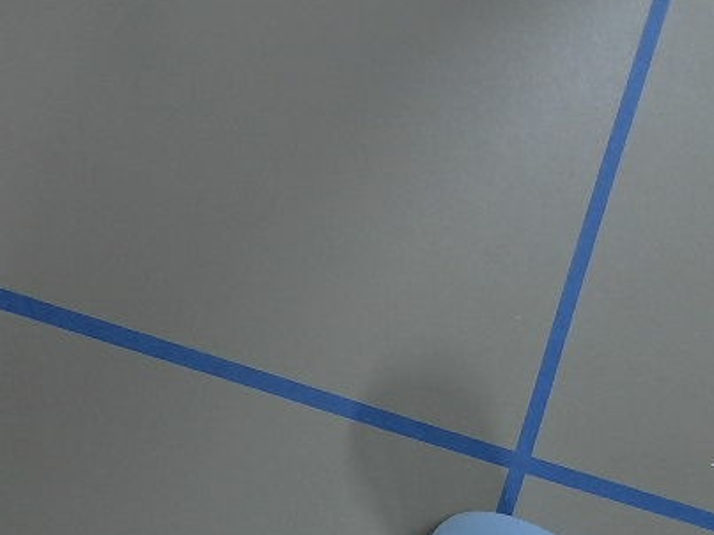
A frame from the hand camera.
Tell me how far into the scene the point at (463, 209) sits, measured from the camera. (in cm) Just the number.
45.2

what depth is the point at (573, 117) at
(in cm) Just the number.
46.6

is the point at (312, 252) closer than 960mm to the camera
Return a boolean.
true

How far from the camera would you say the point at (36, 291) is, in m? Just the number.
0.411

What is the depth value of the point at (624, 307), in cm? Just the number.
46.7

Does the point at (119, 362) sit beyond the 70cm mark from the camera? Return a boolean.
false

